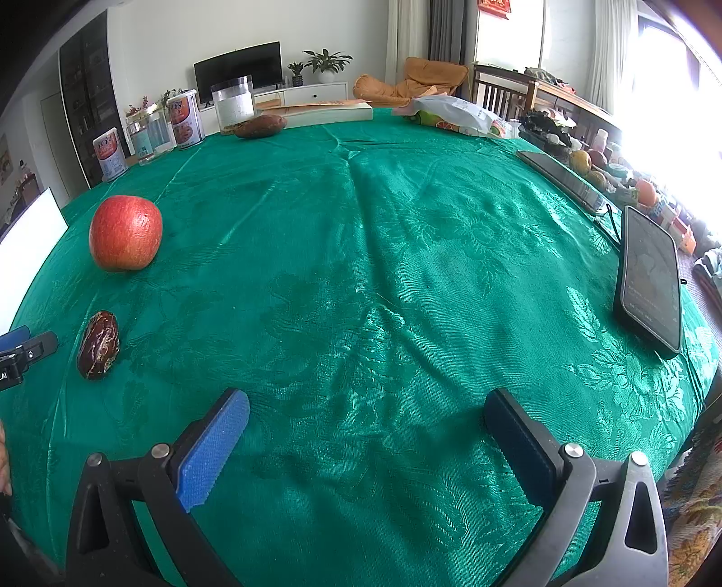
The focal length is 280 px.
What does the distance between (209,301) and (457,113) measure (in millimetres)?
433

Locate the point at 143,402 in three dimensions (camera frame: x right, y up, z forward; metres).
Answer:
(-0.114, -0.047, 0.103)

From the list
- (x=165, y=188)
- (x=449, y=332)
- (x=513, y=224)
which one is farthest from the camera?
(x=165, y=188)

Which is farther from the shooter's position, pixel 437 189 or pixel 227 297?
pixel 437 189

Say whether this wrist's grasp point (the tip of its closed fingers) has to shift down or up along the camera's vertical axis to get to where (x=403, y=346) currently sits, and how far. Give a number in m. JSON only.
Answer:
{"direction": "up", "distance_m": 0.020}

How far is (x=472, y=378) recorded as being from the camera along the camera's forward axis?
116 millimetres

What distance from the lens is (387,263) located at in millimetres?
161

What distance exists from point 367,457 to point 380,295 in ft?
0.267

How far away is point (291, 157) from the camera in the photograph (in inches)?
11.09

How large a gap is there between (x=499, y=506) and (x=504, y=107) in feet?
7.240

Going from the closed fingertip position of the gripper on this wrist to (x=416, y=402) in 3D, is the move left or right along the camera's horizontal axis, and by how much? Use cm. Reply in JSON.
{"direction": "right", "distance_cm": 2.0}

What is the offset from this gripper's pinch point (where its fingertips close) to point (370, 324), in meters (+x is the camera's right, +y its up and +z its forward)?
(0.001, 0.030, 0.005)

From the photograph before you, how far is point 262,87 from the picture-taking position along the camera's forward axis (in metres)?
1.905

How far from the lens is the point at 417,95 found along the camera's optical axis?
1424mm

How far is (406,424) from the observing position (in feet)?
0.341

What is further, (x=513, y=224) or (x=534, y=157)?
(x=534, y=157)

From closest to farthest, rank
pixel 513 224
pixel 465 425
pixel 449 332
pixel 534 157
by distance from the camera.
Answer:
pixel 465 425
pixel 449 332
pixel 513 224
pixel 534 157

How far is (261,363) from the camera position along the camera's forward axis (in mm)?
121

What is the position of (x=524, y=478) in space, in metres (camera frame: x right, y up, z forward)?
(0.051, -0.054, 0.066)

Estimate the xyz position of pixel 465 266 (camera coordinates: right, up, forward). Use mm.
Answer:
(61, 27, 161)

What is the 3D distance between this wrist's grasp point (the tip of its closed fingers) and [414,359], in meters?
0.026

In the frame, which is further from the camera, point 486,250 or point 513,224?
point 513,224

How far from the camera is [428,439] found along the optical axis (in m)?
0.100

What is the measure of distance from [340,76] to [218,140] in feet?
8.180

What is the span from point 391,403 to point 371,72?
118.76 inches

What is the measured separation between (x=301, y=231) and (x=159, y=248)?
0.128 m

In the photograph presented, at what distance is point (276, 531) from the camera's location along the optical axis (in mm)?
75
